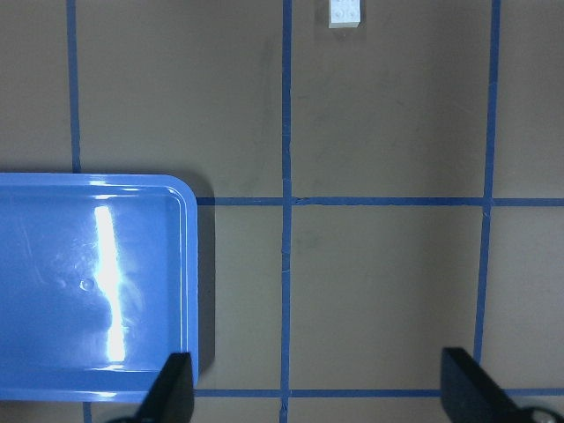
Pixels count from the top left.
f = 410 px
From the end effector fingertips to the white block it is 39.4 cm.
